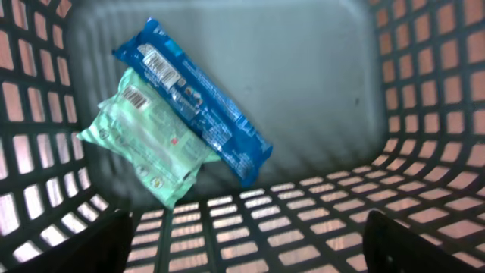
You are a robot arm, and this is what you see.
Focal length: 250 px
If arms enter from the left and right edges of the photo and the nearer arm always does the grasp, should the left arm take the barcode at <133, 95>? yes
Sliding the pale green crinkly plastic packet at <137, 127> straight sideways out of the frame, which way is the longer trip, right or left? right
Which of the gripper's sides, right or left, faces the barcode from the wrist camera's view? left
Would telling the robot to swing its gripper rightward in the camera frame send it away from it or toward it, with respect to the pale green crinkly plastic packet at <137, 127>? away from it
